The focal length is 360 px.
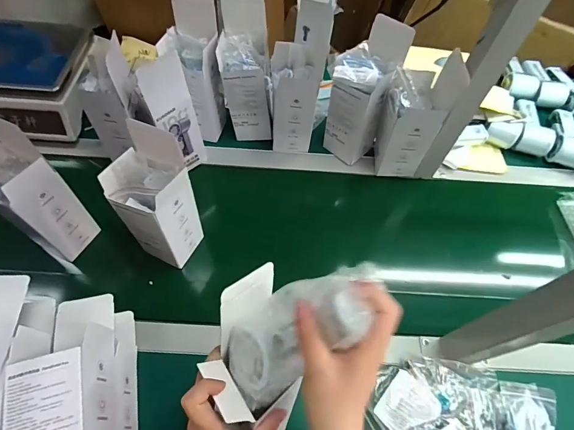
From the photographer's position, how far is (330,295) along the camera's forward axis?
266 millimetres

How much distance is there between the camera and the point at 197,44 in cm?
57.9

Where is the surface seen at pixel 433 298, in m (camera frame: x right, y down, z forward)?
(0.297, 0.171, 0.731)

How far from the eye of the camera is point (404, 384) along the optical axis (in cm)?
50.0

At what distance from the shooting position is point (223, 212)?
0.840 meters

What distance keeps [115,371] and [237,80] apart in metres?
0.465

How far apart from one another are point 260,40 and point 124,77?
22.6 cm

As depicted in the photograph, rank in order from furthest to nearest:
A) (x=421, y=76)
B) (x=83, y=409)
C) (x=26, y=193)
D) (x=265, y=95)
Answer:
(x=265, y=95) → (x=421, y=76) → (x=26, y=193) → (x=83, y=409)

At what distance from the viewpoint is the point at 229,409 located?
12.20 inches

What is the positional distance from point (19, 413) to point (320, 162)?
0.598 m

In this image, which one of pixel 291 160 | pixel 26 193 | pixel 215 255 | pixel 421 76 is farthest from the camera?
pixel 215 255

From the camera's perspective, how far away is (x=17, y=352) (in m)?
0.384

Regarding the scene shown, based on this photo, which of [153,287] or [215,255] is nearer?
[153,287]

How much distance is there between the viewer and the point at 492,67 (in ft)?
1.589

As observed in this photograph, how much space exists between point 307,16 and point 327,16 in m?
0.041

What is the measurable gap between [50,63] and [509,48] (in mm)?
740

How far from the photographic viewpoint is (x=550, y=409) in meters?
0.494

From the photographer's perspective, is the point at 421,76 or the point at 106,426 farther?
the point at 421,76

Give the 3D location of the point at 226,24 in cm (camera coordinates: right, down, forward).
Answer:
(-10.0, -31.7, 59.2)

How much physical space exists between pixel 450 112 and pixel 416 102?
0.053 m

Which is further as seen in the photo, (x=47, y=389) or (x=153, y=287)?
(x=153, y=287)

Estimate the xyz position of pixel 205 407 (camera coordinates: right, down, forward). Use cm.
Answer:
(-6.9, 16.3, 30.2)

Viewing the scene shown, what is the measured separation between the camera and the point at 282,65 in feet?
1.959
